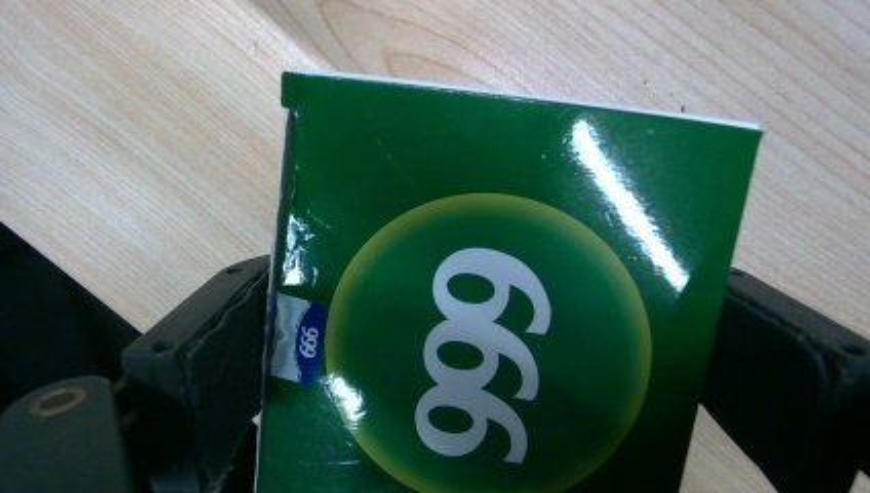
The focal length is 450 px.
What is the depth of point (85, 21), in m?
0.153
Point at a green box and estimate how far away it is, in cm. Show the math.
Location: (509, 224)
Edge pixels: (271, 280), (719, 309)
Span in the image = sqrt((719 - 271)^2 + (309 - 280)^2) = 449 px
Actual span ≈ 6.5 cm
Depth = focal length * actual span / span in the image = 450 * 6.5 / 449 = 6.5 cm
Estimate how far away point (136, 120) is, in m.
0.155
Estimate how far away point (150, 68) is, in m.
0.152
